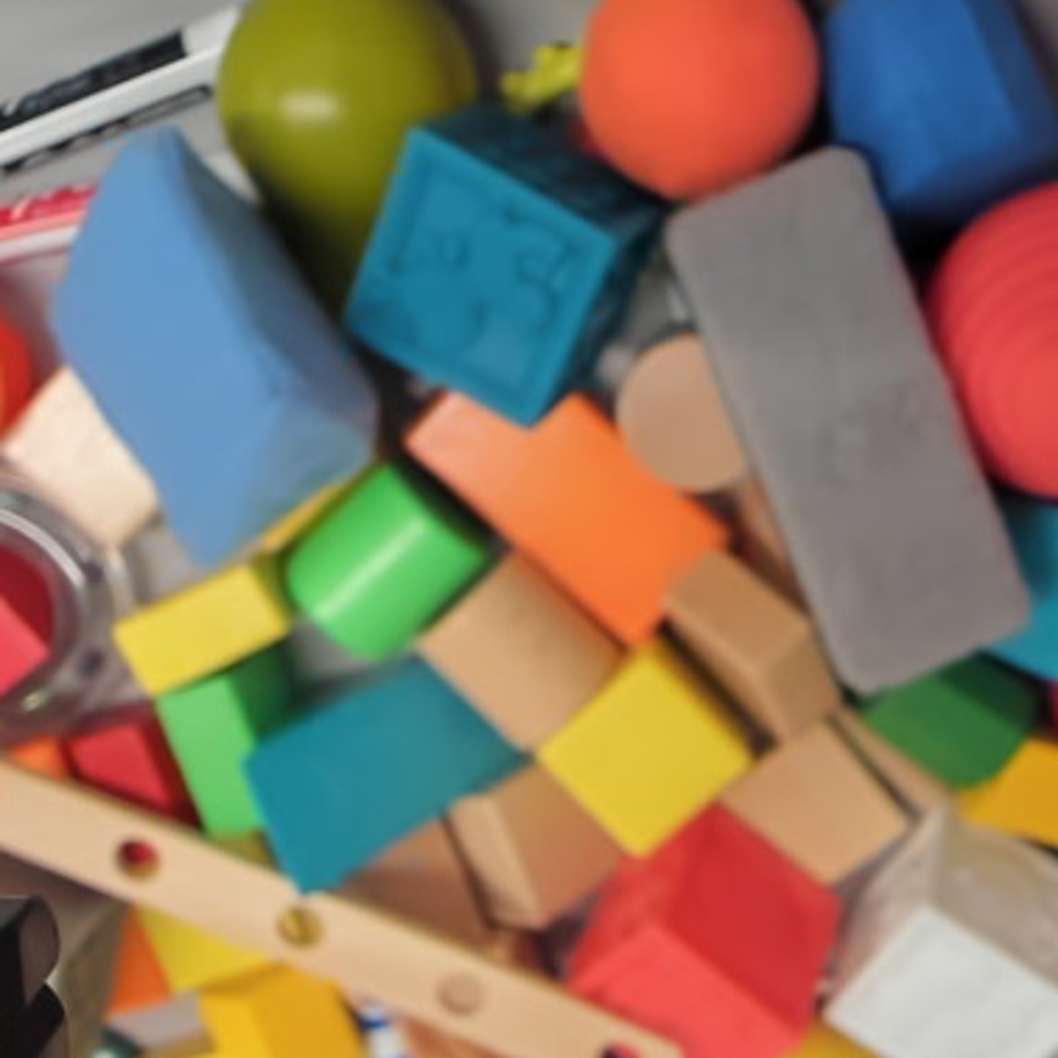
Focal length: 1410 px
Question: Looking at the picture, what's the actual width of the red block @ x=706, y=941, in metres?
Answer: 0.067 m

